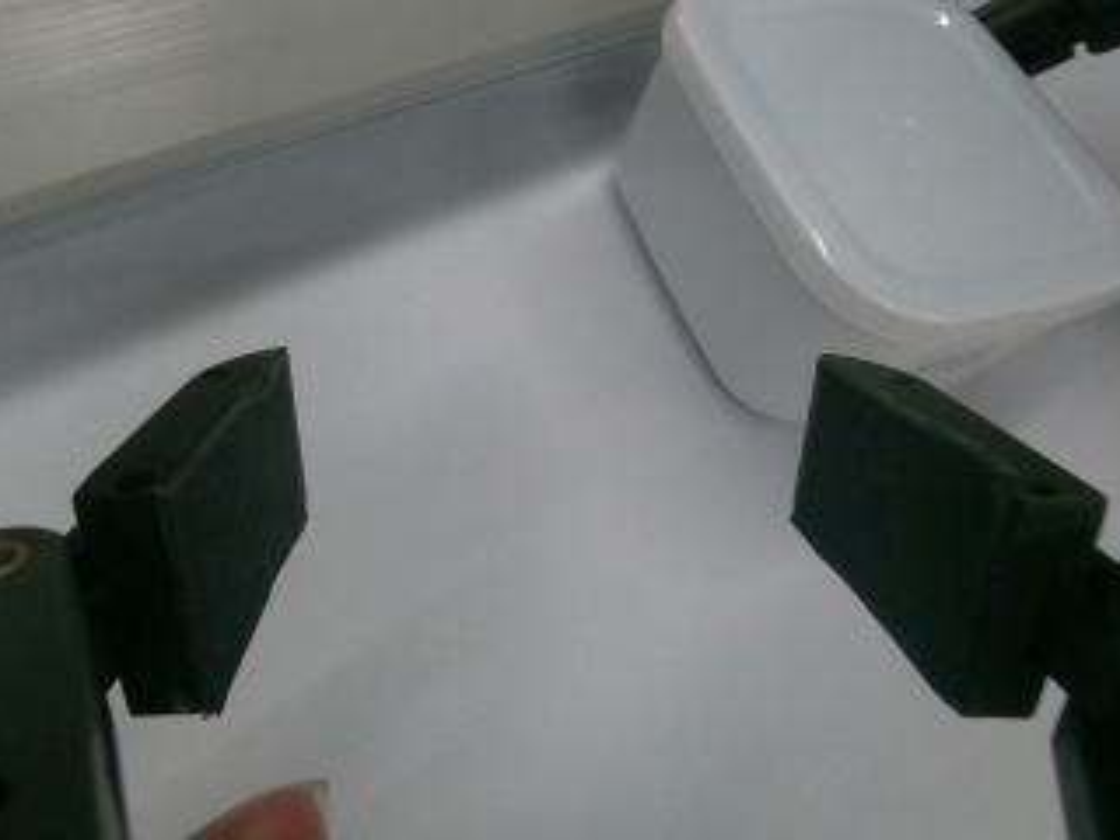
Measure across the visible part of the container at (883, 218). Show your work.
Actual span ≈ 11.7 cm
Edge pixels: (661, 268), (1029, 88)
Span in the image = √((1029 − 661)² + (268 − 88)²) = 410 px
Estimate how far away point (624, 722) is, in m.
0.18
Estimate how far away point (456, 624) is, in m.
0.18
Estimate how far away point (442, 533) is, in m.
0.19
